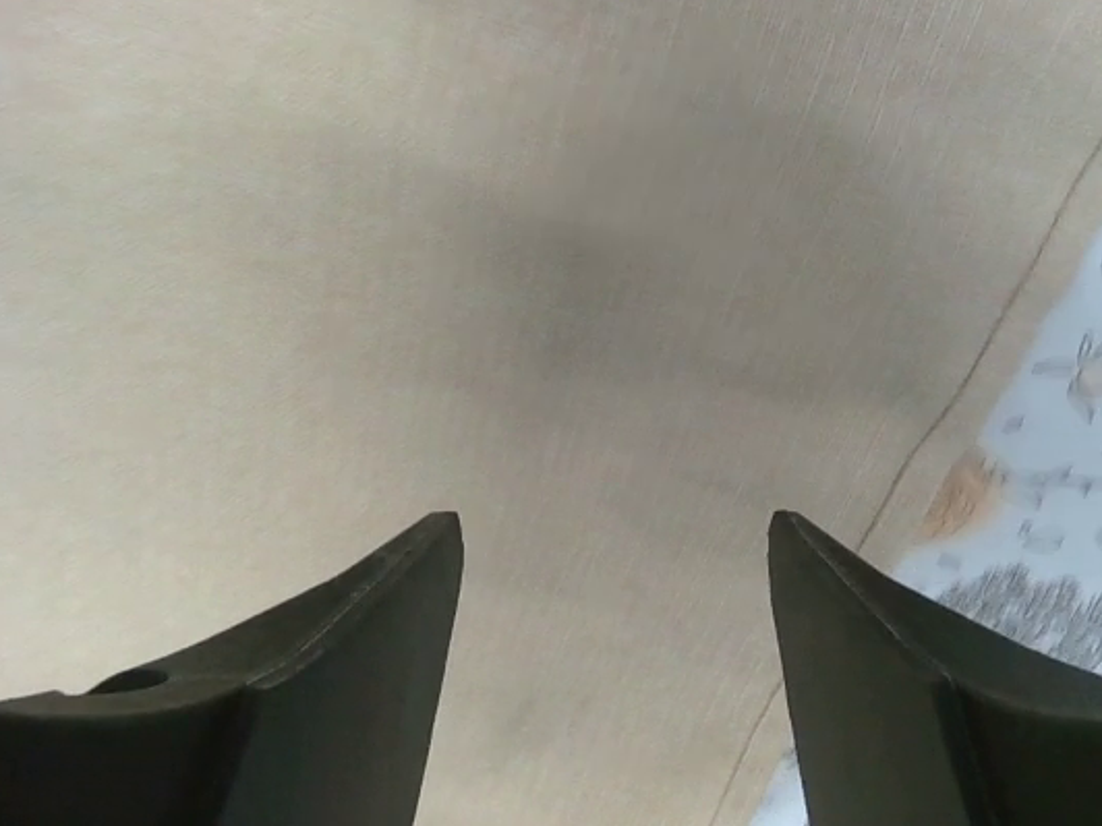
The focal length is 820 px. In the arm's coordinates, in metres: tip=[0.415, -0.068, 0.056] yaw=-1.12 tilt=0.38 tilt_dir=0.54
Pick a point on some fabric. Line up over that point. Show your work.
Fabric: pixel (612, 241)
Going straight down, the gripper lands at: (620, 427)
Error right in the image ≈ -0.002 m
Error up in the image ≈ 0.043 m
Image right, in the arm's axes = (cos(yaw), sin(yaw)) = (cos(-1.12), sin(-1.12)) = (0.436, -0.900)
Image up, in the arm's axes = (-sin(yaw), cos(yaw)) = (0.900, 0.436)
Move = error right * image right + error up * image up = -0.002 * (0.436, -0.900) + 0.043 * (0.900, 0.436) = (0.038, 0.021) m
New position = tip + move = (0.415, -0.068) + (0.038, 0.021) = (0.453, -0.047) m
Distance to move = sqrt(0.038^2 + 0.021^2) = 0.043 m
Lined up before moving (within 0.02 m)? 0.043 >= 0.02, so no
